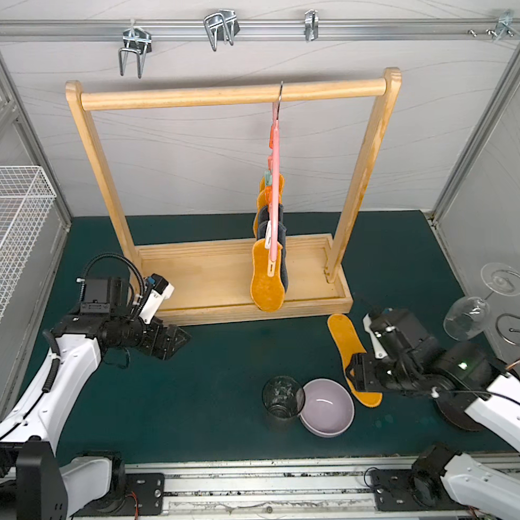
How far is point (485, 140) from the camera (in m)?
1.04
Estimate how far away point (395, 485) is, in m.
0.76
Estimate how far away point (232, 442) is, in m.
0.81
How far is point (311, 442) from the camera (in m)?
0.81
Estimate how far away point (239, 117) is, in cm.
100.4
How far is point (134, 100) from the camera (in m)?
0.63
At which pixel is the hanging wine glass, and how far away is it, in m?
(502, 279), 0.680 m
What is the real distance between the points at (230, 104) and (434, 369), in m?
0.50
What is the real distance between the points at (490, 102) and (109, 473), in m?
1.17
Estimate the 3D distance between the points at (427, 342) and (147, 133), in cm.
85.2
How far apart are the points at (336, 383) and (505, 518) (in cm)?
34.1
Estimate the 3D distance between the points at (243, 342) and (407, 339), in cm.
47.2
